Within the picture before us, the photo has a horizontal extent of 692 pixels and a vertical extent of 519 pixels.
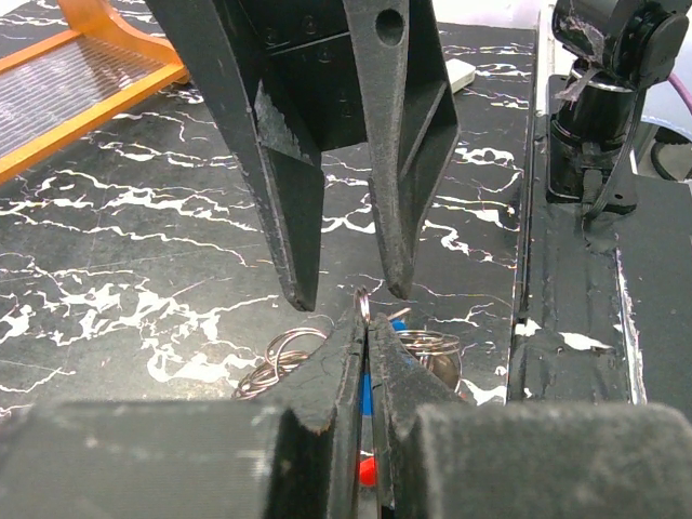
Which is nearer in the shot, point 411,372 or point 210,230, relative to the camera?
point 411,372

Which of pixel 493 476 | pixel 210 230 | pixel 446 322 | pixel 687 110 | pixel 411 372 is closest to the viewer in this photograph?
pixel 493 476

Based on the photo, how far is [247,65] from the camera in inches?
5.79

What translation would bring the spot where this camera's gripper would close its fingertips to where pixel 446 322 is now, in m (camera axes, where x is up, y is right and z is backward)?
(-0.022, 0.059, -0.153)

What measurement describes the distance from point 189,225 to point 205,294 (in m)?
0.073

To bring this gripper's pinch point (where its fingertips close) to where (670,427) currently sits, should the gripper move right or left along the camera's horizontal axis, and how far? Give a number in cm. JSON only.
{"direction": "right", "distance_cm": 1.6}

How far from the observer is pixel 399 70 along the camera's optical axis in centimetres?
13.2

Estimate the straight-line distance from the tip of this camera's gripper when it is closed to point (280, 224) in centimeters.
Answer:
4.1

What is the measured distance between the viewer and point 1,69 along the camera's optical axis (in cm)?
52.4

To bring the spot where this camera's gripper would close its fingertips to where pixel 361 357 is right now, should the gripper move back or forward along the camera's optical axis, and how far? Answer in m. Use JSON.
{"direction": "back", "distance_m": 0.035}

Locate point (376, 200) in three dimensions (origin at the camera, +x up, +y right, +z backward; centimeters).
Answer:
(1.8, 1.0, -14.1)

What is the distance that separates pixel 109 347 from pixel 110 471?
307 millimetres

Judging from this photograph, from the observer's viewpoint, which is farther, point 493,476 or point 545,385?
point 545,385

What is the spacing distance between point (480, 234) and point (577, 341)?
0.105 m

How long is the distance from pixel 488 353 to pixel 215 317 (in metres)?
0.178

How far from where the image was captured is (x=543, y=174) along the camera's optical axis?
1.298 feet

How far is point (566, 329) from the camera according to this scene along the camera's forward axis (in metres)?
0.296

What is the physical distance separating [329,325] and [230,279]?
0.267 feet

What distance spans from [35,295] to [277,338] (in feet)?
0.585

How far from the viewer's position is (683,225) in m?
0.346

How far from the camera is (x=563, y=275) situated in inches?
12.80

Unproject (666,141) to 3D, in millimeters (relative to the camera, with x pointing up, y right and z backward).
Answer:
(111, 300, -418)

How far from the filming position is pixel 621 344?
0.286 metres

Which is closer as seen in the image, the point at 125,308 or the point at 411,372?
the point at 411,372

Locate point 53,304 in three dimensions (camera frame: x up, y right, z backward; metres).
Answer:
(-0.031, -0.199, -0.328)

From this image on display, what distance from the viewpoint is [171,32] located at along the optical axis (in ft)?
0.467

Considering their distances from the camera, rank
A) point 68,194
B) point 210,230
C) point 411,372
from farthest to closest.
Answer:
point 68,194, point 210,230, point 411,372
